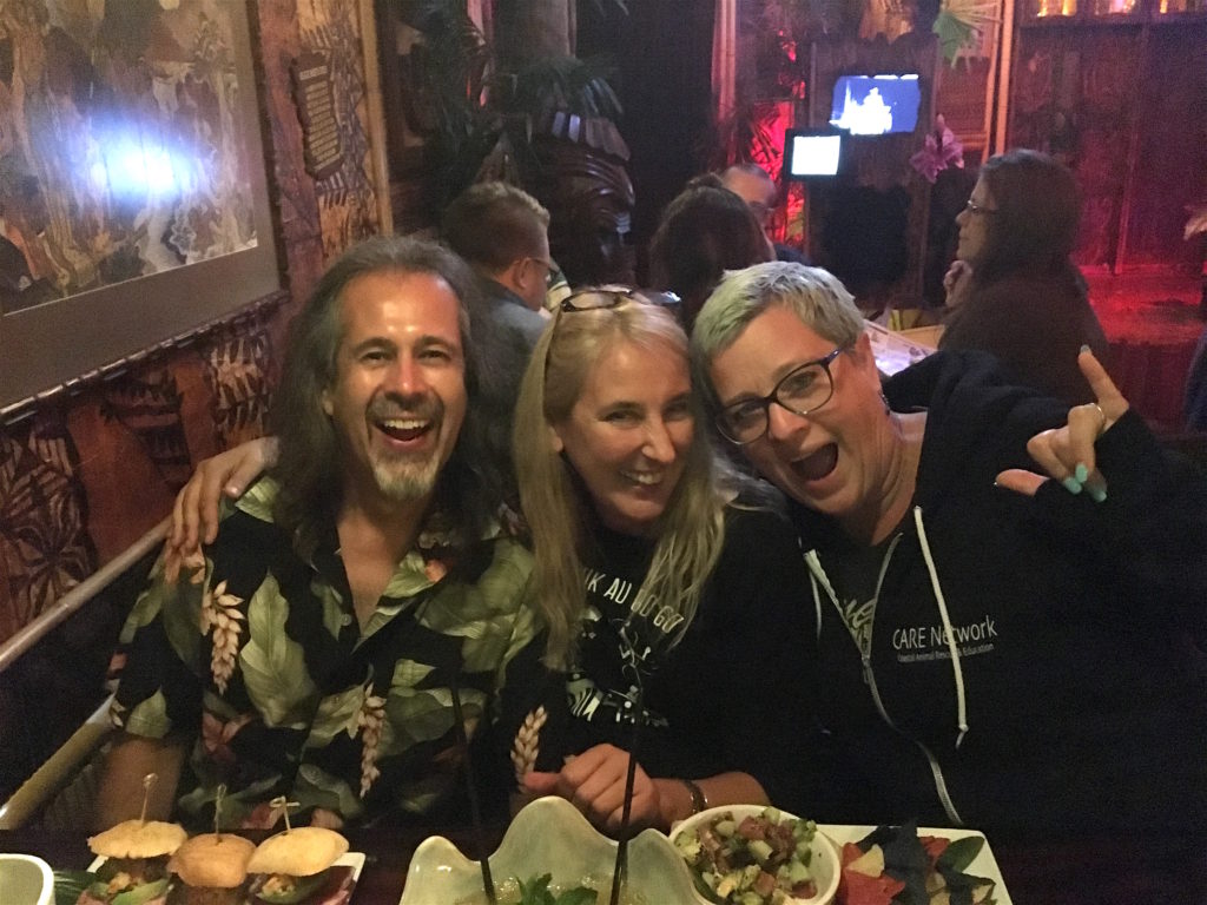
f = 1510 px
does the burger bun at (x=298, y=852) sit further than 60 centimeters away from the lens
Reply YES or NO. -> YES.
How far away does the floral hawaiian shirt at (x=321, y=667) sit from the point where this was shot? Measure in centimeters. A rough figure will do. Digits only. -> 158
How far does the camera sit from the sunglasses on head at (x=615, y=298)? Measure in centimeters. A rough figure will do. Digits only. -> 164
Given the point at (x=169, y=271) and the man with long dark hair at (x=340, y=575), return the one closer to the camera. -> man with long dark hair at (x=340, y=575)
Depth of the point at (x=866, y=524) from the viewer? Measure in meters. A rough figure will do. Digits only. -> 1.64
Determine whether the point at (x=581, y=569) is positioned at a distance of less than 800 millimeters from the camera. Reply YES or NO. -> NO.
